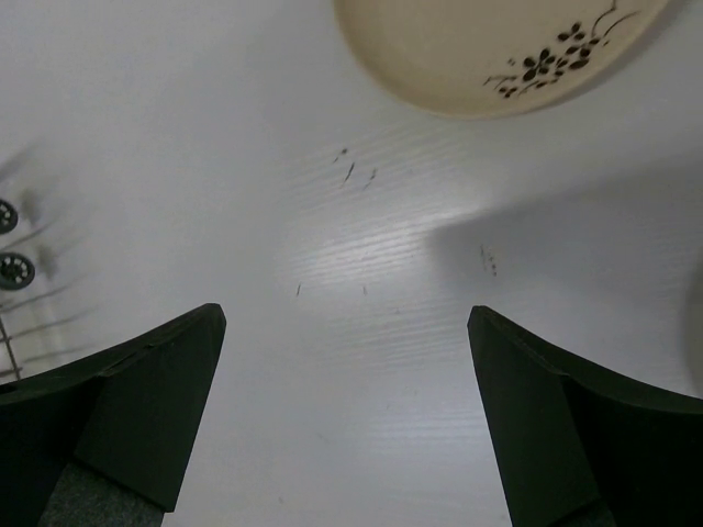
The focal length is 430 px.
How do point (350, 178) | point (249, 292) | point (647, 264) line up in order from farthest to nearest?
point (249, 292) > point (350, 178) > point (647, 264)

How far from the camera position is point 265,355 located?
29.0cm

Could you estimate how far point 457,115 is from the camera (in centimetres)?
19.3

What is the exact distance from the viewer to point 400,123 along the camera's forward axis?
0.218 m

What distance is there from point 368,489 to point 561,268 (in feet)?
0.590

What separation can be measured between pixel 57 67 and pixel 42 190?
0.365 ft

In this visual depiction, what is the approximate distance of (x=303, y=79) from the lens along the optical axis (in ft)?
0.788

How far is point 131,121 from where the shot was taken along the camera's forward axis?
0.315 meters

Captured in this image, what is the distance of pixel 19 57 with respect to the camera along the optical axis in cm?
36.9

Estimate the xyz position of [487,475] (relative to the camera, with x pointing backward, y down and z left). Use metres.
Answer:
(-0.228, 0.115, -0.067)

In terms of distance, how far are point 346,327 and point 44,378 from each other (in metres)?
0.180

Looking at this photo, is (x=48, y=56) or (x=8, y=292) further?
(x=8, y=292)

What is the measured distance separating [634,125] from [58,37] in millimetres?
408

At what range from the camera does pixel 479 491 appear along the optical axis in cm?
23.2

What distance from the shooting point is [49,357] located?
1.426 ft

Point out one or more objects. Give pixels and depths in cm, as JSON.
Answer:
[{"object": "cream plate", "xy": [472, 55], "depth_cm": 19.6}]

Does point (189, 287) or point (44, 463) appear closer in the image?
point (44, 463)

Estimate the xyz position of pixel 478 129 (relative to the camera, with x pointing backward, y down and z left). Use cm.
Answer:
(-20.1, -6.1, -5.5)
